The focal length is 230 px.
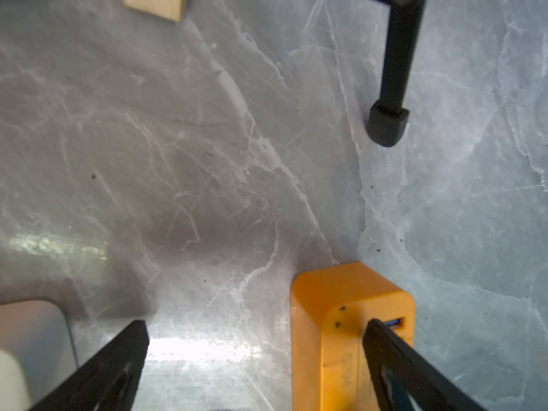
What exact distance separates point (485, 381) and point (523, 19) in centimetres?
23.9

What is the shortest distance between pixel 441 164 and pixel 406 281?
0.229ft

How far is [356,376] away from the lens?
0.346ft

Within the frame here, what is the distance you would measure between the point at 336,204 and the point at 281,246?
3.6 centimetres

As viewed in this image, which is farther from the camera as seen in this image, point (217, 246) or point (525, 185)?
point (525, 185)

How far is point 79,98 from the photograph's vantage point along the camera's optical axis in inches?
3.20

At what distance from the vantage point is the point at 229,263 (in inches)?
4.37

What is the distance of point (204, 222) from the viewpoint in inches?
4.09

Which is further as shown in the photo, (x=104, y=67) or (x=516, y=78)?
(x=516, y=78)

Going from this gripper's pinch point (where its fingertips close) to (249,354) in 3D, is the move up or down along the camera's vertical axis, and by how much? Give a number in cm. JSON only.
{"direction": "down", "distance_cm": 2.5}

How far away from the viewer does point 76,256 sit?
89 mm

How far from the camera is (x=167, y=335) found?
10.6 cm

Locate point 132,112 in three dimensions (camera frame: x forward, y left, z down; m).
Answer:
(0.088, 0.057, -0.035)

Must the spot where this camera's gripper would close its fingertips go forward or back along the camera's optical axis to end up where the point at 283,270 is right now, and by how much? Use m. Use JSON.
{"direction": "forward", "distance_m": 0.025}

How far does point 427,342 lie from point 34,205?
0.23 metres

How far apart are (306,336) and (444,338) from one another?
0.405 feet

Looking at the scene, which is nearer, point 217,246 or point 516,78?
point 217,246

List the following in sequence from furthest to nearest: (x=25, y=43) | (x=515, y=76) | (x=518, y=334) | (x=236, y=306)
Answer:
(x=518, y=334) > (x=515, y=76) > (x=236, y=306) > (x=25, y=43)

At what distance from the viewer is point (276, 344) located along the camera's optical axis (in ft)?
0.42

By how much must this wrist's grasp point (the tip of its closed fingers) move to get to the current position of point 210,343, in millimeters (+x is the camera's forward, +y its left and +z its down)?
(18, 25, 16)

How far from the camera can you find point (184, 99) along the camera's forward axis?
0.306ft

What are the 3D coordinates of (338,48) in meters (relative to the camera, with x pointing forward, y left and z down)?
(0.112, -0.031, -0.071)

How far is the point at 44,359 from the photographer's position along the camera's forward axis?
78 mm

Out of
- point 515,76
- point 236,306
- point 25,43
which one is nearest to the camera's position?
point 25,43

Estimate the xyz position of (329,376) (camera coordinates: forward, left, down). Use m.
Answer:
(0.101, -0.023, 0.068)

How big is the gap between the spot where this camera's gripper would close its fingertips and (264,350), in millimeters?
38

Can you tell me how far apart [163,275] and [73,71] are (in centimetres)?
8.3
